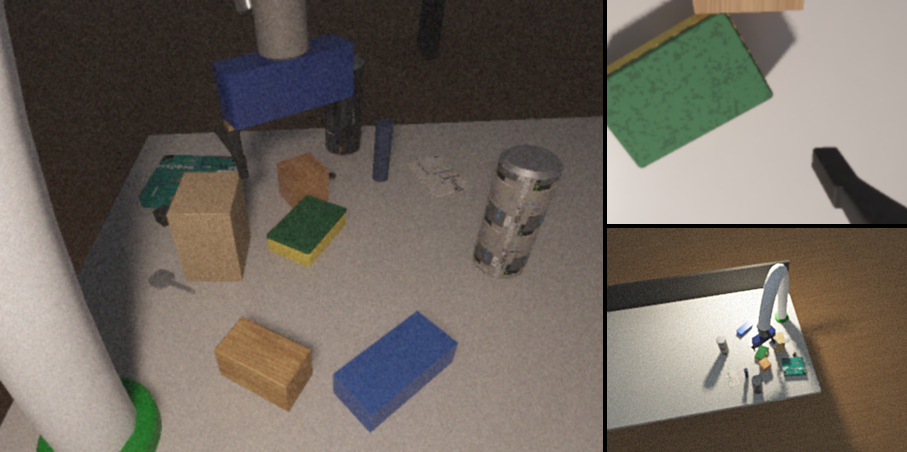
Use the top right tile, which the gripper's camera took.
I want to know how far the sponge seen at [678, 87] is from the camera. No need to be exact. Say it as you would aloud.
Twenty-two centimetres.
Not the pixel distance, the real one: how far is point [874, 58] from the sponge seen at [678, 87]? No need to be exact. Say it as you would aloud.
Twelve centimetres.
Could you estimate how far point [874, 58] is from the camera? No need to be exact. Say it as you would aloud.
Twenty-six centimetres.
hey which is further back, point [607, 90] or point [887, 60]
Point [887, 60].
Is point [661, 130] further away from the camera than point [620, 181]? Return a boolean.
False
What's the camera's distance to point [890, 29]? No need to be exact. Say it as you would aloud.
Twenty-five centimetres.
